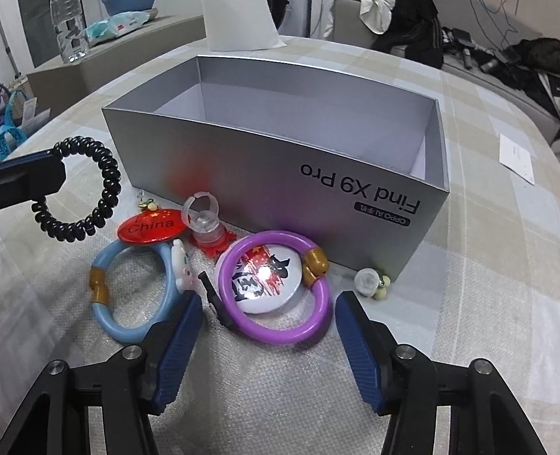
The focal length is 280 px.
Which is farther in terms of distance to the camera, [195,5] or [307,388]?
[195,5]

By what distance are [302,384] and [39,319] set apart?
0.479 feet

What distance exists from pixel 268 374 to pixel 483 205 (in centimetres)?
19.5

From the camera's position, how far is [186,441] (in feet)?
0.28

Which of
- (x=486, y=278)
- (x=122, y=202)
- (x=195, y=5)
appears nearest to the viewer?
(x=486, y=278)

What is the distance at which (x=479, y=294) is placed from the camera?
129mm

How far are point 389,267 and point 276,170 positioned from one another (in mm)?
70

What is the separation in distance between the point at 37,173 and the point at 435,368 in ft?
0.55

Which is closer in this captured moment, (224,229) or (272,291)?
(272,291)

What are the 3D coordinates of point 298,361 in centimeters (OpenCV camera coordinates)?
(0.8, 5.7, 11.0)

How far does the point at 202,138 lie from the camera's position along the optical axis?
11.7 centimetres

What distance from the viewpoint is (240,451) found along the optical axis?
84 mm

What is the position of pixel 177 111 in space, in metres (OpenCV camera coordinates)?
(-0.079, -0.090, 0.193)

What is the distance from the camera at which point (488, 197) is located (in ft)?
0.60

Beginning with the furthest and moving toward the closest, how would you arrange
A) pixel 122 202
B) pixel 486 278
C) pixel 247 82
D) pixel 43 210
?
1. pixel 247 82
2. pixel 122 202
3. pixel 486 278
4. pixel 43 210

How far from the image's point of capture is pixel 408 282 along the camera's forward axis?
0.14 metres

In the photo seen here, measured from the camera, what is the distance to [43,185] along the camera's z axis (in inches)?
3.67

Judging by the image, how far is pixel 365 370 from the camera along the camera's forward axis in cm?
7.3

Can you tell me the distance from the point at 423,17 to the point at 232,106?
125.6 cm

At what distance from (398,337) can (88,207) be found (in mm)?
208

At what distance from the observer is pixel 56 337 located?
10.5 cm

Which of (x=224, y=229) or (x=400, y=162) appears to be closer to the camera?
(x=224, y=229)

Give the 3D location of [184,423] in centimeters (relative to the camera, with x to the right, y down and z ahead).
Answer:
(-3.8, 8.1, 8.9)
